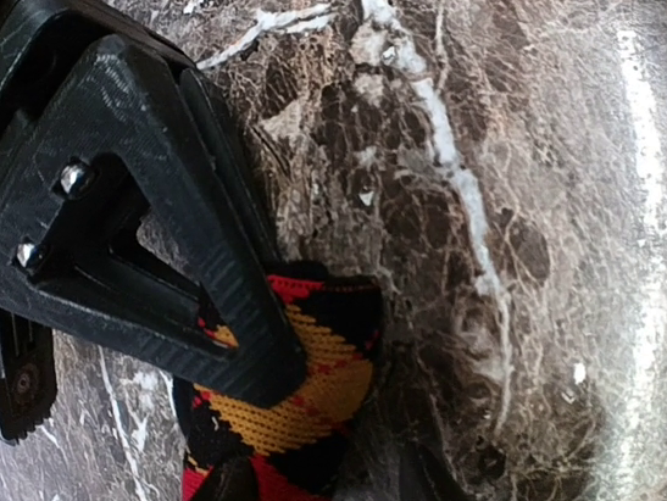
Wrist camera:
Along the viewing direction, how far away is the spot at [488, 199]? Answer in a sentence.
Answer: The spot at [488, 199] sits about 0.097 metres away.
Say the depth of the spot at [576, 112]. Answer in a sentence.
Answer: It's roughly 0.086 metres from the lens.
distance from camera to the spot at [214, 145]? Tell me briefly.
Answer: Estimated at 0.094 metres.
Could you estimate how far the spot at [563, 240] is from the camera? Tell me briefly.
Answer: Around 0.089 metres.
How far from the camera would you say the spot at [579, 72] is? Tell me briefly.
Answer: Looks like 0.085 metres.
